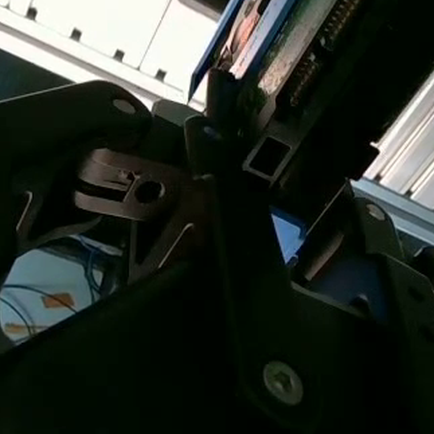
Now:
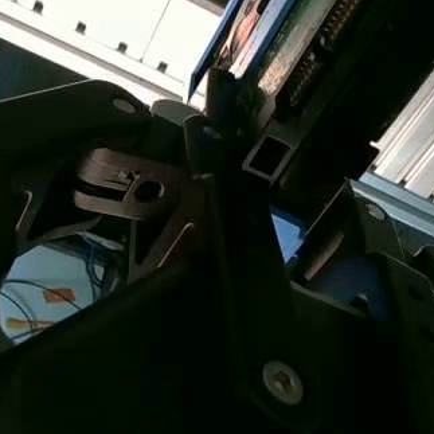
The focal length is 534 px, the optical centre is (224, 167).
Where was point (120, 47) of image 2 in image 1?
[116, 55]
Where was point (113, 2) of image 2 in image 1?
[109, 8]
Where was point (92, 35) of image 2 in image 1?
[87, 42]
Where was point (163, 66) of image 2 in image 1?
[161, 74]
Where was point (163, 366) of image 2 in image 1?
on the gripper
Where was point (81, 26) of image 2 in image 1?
[76, 33]
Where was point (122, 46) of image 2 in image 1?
[119, 53]
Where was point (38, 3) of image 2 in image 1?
[31, 9]
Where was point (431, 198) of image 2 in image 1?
out of view
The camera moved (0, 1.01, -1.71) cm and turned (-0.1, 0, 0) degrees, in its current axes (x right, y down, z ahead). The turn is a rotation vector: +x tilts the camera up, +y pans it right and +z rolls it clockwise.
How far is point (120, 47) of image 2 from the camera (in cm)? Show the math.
In image 1: (116, 55)
Lens distortion: small
Corrected for the turn = (116, 55) rotated by (0.1, 0, 0) degrees = (116, 54)
Parallax in y = 54 − 47 = 7 px, too small to triangulate
Depth by eye ≈ 48.6 cm
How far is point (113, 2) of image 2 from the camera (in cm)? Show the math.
In image 1: (109, 8)
Lens distortion: small
Corrected for the turn = (109, 8) rotated by (0.1, 0, 0) degrees = (109, 7)
Parallax in y = 7 − 2 = 5 px, too small to triangulate
Depth by eye ≈ 46.4 cm
